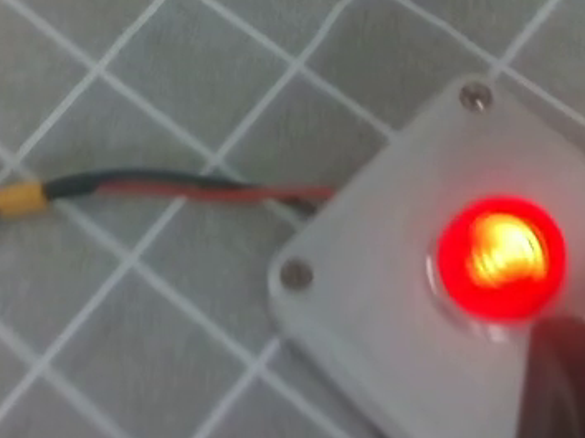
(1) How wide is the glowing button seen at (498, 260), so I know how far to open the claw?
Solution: ~0.028m
